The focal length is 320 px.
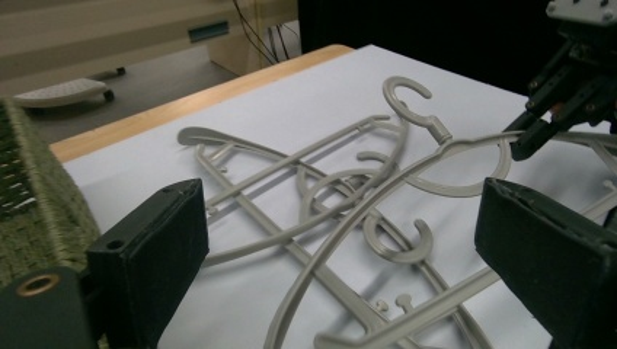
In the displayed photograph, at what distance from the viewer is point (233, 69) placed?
202.1 centimetres

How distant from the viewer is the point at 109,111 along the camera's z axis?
165.0 centimetres

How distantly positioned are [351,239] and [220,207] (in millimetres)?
145

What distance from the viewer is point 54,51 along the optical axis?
116.1 cm

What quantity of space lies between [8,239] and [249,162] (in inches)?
9.80

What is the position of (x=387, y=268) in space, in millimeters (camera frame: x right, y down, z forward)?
(72, 86, 289)

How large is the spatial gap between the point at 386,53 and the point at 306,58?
0.173 meters

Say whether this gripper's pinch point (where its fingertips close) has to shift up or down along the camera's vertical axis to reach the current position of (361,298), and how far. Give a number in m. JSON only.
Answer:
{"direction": "down", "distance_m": 0.095}

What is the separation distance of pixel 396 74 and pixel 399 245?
396 millimetres

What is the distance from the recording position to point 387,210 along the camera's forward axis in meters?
0.342

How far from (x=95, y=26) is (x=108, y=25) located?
0.152 feet

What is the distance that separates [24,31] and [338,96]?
1221 mm

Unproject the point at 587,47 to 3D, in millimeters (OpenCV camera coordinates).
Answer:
(238, -109, 268)

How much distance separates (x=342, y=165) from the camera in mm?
399

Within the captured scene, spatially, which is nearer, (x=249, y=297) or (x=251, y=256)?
(x=249, y=297)

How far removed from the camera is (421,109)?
502 mm

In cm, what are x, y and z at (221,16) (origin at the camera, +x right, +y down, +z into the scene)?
(-42.5, -77.2, 153.5)

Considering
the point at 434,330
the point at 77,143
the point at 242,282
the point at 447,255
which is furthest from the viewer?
the point at 77,143

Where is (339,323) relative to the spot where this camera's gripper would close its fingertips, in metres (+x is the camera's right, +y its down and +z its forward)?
(0.015, 0.111, 0.137)

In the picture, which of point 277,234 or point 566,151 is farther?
point 566,151

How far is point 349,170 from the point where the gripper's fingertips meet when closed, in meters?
0.254

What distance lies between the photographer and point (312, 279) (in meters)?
0.276

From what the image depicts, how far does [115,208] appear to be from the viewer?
341 millimetres

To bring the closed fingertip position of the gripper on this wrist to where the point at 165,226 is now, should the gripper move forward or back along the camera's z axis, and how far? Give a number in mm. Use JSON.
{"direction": "back", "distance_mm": 43}

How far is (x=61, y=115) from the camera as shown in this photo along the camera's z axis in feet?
5.295

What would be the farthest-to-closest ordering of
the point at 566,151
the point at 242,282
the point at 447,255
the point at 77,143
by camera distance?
the point at 77,143 → the point at 566,151 → the point at 447,255 → the point at 242,282

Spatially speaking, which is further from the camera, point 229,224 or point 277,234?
point 229,224
